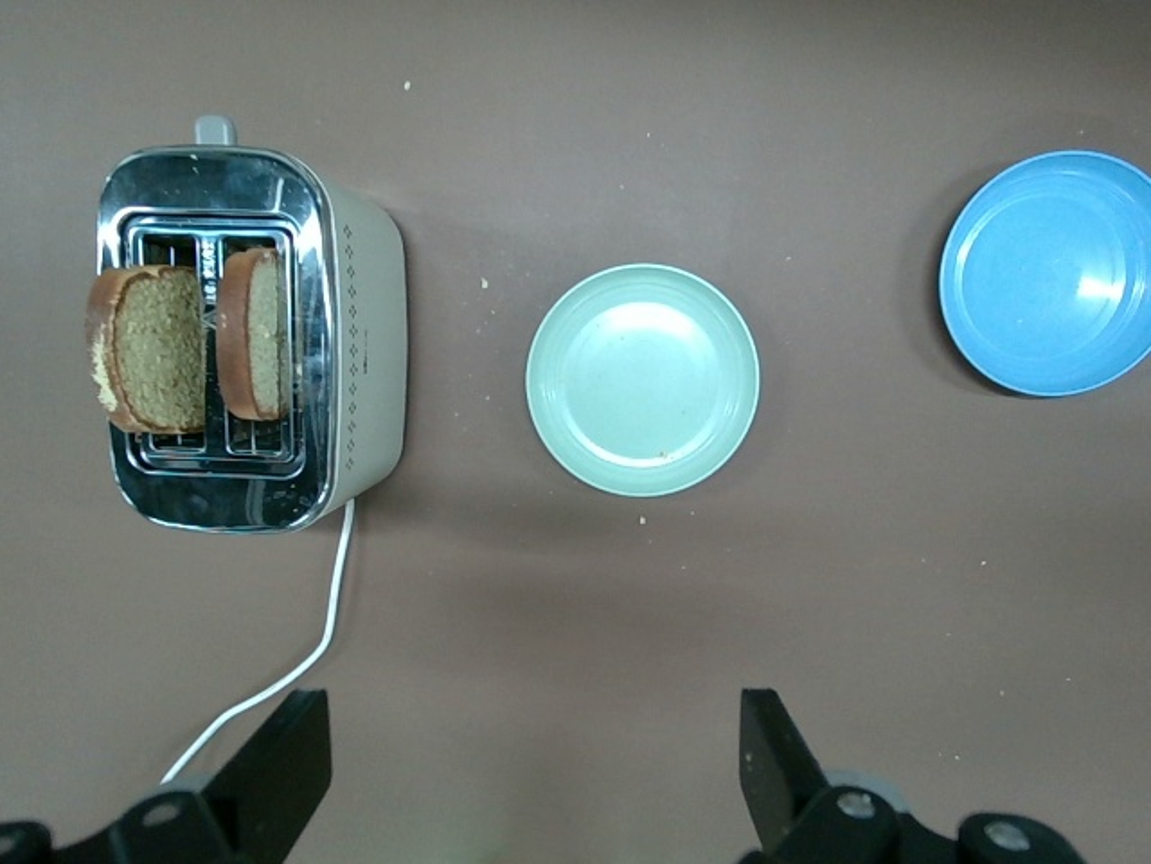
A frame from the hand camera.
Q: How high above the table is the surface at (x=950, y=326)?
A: 0.6 inches
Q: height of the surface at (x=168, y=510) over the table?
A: 7.1 inches
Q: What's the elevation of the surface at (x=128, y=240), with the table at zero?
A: 7.1 inches
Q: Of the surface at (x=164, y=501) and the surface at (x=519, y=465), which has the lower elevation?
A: The surface at (x=519, y=465)
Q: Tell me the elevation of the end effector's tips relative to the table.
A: 18.4 inches
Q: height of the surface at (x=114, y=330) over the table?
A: 8.9 inches
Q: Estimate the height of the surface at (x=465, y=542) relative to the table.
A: 0.0 inches
